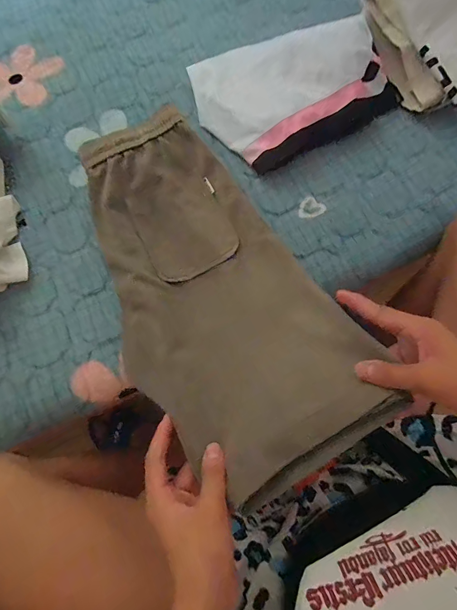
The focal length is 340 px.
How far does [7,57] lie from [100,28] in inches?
6.84

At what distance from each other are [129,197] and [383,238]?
14.57 inches

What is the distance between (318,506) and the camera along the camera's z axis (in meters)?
0.401

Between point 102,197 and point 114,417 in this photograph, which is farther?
point 102,197

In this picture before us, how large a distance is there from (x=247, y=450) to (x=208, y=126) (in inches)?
18.91

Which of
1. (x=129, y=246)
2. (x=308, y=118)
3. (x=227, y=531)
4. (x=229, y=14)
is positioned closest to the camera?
(x=227, y=531)

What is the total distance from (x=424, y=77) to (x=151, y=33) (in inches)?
18.65

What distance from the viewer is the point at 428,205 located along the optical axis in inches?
19.48

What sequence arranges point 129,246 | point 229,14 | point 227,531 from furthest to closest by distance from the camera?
point 229,14 > point 129,246 > point 227,531

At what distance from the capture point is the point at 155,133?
19.91 inches

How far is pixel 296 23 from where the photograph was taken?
2.012ft

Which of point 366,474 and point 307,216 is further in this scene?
point 307,216

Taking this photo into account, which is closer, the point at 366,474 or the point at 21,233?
the point at 366,474

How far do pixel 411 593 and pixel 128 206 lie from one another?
51.3 cm

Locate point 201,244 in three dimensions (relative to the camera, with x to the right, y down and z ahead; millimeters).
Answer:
(-37, -84, 471)

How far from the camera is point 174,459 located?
1.027 ft

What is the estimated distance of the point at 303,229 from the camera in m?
0.490

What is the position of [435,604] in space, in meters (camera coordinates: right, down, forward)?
(0.154, 0.223, 0.253)

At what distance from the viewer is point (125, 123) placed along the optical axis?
55.9 centimetres

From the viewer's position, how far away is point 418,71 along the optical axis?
1.699 feet

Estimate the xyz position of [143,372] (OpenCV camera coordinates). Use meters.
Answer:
(-0.093, 0.074, 0.369)

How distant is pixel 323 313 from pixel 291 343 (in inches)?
1.86

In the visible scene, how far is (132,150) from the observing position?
1.652ft
